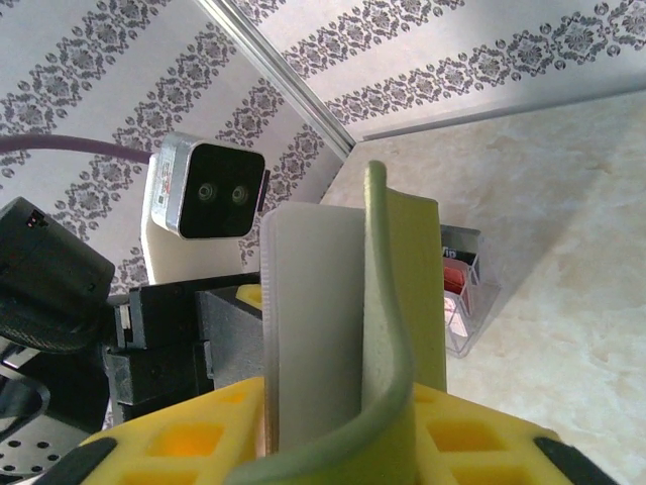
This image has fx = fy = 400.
Up or down, going by the wrist camera, to point the end effector at the sleeve seen at <314, 323>? Answer: up
Estimate the camera's range to the sleeve seen at <314, 323>. Answer: 8.9 centimetres
